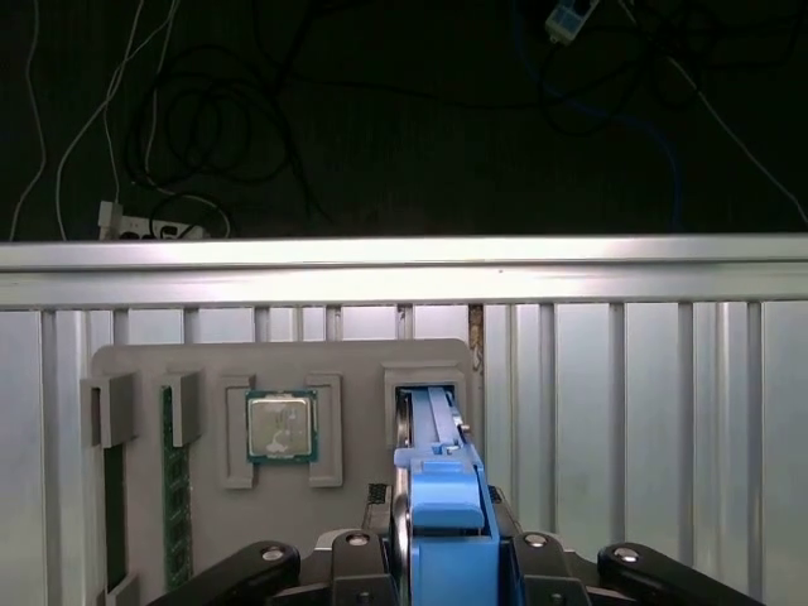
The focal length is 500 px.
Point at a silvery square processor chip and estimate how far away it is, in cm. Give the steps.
Pixel: (282, 426)
Edge pixels: (280, 391), (282, 460)
Apparent span = √((282 - 280)² + (460 - 391)²) = 69 px
Real span ≈ 3.7 cm
Distance from the camera = focal length · real span / apparent span = 500 · 3.7 / 69 = 26.8 cm
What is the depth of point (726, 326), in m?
0.284
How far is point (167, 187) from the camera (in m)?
1.111
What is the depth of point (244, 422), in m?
0.262
